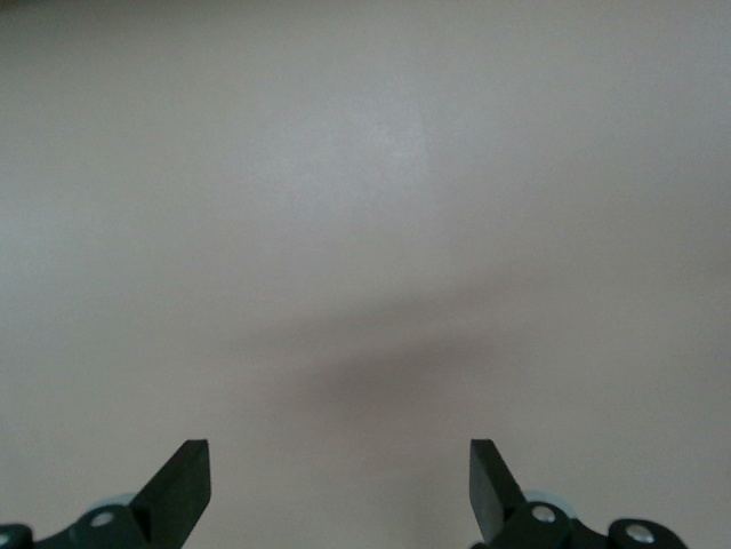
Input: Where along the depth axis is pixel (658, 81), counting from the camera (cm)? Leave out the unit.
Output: 51.2
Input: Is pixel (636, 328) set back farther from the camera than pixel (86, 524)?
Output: yes
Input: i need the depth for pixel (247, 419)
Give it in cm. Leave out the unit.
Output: 59.2
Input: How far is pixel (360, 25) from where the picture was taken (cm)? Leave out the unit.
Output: 51.1
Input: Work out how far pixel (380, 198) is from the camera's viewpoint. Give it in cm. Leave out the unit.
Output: 54.2
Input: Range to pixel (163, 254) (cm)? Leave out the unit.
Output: 56.0
